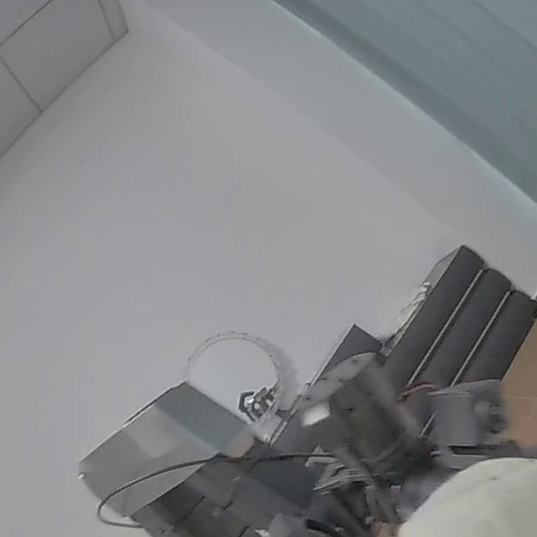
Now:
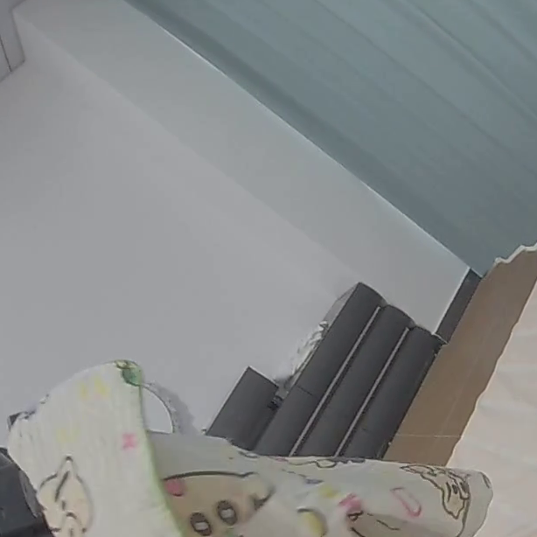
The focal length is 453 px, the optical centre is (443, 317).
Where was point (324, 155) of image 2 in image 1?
[430, 119]
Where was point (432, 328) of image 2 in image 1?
[532, 293]
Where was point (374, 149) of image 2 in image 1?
[481, 113]
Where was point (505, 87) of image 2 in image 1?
out of view
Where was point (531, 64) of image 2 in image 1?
out of view
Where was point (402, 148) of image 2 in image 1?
[509, 113]
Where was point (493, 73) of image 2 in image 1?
out of view
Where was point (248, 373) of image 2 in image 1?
[354, 330]
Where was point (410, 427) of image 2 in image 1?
[509, 390]
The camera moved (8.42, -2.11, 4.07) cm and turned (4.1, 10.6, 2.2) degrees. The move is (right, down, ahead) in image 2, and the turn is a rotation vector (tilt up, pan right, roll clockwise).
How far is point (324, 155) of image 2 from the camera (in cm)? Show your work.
Match in image 1: (430, 119)
Lens distortion: too large to triangulate
Depth by eye ≈ 221.0 cm
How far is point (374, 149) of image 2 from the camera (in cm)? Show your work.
Match in image 1: (481, 113)
Lens distortion: too large to triangulate
Depth by eye ≈ 205.1 cm
